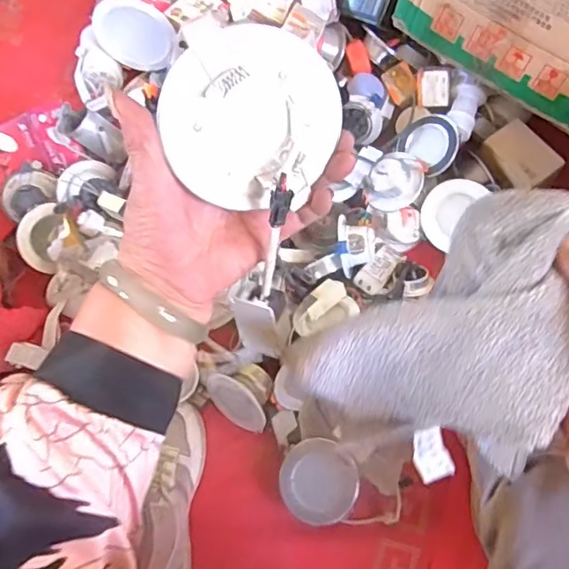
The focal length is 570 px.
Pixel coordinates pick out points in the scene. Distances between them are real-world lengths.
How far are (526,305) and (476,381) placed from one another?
0.050m

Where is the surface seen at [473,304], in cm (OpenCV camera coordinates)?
(9.8, 1.0, 28.9)

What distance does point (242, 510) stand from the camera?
0.811m

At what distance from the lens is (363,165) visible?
827 millimetres

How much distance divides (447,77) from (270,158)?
0.637 m

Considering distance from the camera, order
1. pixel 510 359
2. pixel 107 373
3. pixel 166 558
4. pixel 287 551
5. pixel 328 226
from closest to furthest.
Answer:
pixel 510 359
pixel 107 373
pixel 166 558
pixel 287 551
pixel 328 226

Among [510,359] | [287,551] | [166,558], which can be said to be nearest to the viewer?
[510,359]

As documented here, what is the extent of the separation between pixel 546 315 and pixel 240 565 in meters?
0.646

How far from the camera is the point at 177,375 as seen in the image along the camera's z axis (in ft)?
1.155

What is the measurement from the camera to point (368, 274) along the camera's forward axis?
845 mm

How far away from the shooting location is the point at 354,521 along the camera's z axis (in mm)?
773

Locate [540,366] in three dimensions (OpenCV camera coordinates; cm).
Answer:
(12.8, 4.1, 28.1)

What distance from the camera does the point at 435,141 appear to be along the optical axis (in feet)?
2.716

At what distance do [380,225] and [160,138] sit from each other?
57.8cm

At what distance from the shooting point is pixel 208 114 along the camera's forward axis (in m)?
0.297

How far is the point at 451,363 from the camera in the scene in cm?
30.6

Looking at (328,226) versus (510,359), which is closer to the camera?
(510,359)

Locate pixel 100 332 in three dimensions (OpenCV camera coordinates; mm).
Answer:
(-102, 26, 334)

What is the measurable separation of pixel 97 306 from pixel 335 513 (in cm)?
51.2

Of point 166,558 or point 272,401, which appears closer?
point 166,558

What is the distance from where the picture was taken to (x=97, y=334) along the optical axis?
33.3 cm

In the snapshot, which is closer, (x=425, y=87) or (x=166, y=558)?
(x=166, y=558)

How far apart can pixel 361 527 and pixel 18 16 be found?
1.145 meters
